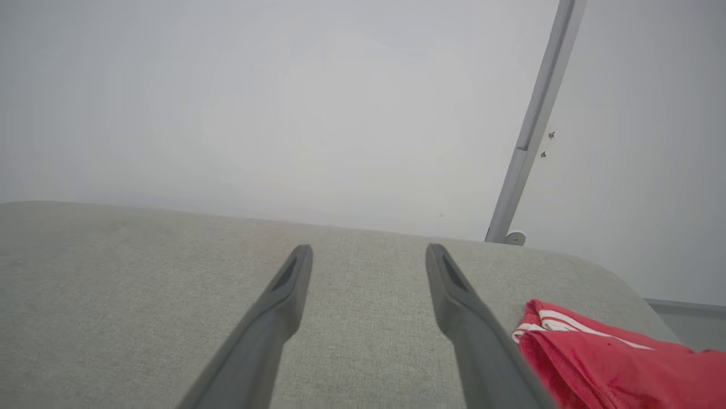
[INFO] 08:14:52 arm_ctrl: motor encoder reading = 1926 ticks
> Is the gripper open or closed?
Open
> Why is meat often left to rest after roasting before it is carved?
Resting helps the meat hold on to its juices when it is cut.
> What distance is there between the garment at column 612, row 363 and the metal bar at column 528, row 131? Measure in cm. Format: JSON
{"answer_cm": 43.5}
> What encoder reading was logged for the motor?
1926 ticks
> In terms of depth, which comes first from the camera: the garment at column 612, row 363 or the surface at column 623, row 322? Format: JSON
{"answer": "garment at column 612, row 363"}
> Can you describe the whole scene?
Two dark grey gripper fingers reach over a wide, grey, finely textured surface. A bunched red cloth with white trim lies at the lower right. Behind the surface is a plain pale wall with a slanted grey metal post in front of it.
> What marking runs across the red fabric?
White stripes
